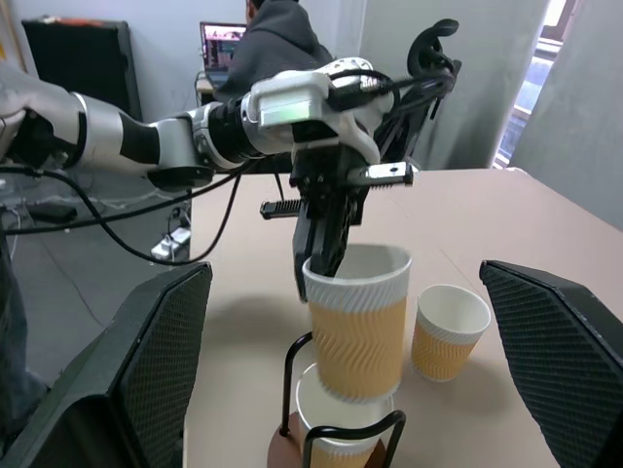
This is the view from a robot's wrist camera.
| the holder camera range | 24.8 cm. |
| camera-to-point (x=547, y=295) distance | 7.7 cm. |
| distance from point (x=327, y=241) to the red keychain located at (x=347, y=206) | No red keychain visible. |
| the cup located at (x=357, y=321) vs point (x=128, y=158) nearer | The cup located at (x=357, y=321). |
